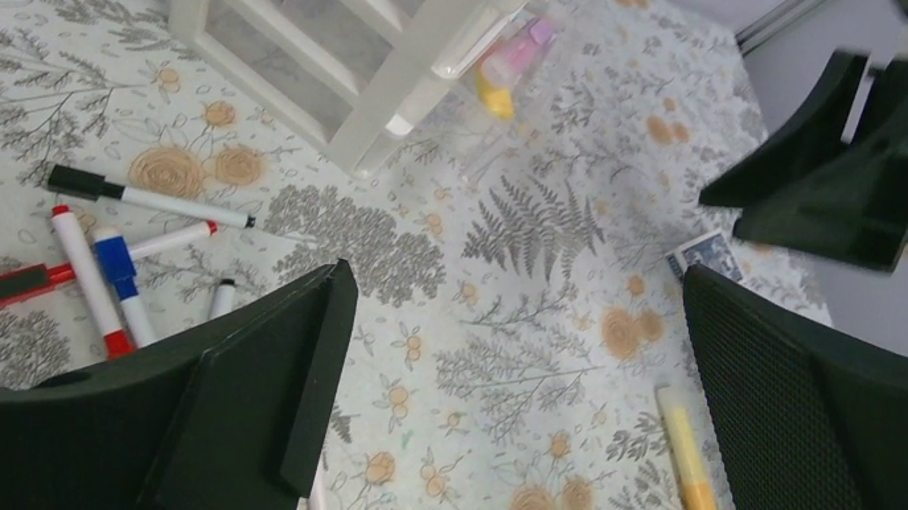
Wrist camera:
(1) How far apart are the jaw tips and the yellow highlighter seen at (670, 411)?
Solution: 39.7 cm, roughly.
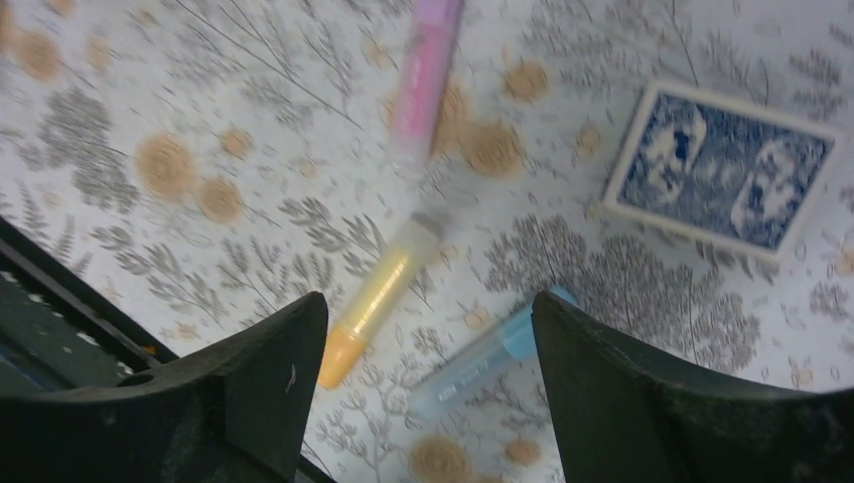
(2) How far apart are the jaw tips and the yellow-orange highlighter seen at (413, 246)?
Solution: 10.1 cm, roughly.
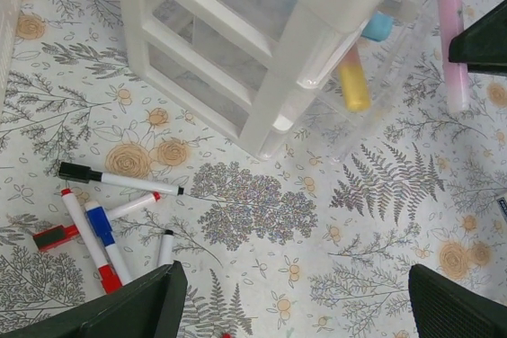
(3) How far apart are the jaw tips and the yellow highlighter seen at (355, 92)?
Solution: 24.4 cm, roughly.
